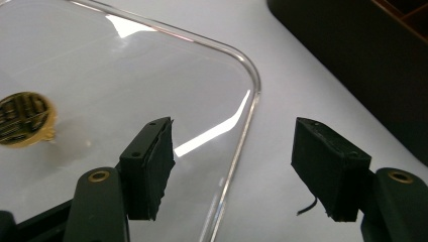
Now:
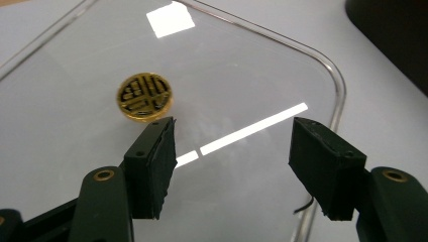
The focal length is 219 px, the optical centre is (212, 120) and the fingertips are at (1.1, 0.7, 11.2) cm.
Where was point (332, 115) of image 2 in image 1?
[247, 113]
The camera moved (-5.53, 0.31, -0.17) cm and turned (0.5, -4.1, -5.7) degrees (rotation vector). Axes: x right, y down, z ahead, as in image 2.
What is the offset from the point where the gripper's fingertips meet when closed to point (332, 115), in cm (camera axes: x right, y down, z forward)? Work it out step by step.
Same point in image 1: (247, 113)
Lens distortion: small
With the camera's turn undone = (247, 113) rotated by (-0.5, 4.1, 5.7) degrees = (264, 119)
Parallax in x = 264 - 332 = -68 px
Pixels from centre = 264 - 212 = 52 px
Depth = (focal length * move right - pixels from centre * move ahead) / parallax = (219 * (-5.53) - 52 * (-0.17)) / (-68) = (-1211.07 - (-8.84)) / (-68) = -1202.23 / (-68) = 17.7 cm
Right of the camera = (x - centre x) * depth / focal length = (332 - 212) * 17.7 / 219 = 9.7 cm
Down from the camera = (y - centre y) * depth / focal length = (115 - 120) * 17.7 / 219 = -0.4 cm
From the fingertips = (right, down, depth) - fingertips = (9.7, -0.4, 17.7) - (1.1, 0.7, 11.2) = (8.6, -1.1, 6.5) cm
Would closing now pinch that exact spot? no
